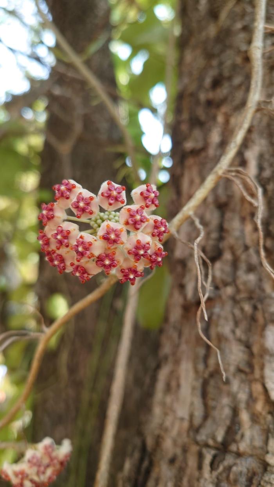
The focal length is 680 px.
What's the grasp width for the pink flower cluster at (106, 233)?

Roughly 46 mm

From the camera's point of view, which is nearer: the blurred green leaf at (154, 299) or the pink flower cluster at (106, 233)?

The pink flower cluster

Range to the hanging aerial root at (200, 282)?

Roughly 252 mm

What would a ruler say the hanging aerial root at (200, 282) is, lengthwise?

Roughly 65 mm

